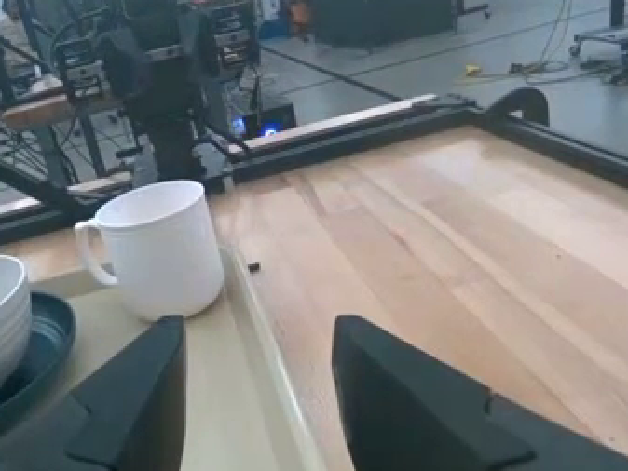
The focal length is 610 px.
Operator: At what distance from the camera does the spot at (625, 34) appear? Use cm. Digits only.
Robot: 411.3
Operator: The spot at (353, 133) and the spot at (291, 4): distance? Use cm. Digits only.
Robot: 467.5
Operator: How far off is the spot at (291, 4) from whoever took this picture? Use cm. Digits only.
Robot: 513.4
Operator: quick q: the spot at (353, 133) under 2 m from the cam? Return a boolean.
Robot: true
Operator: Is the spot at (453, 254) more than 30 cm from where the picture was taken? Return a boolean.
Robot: true
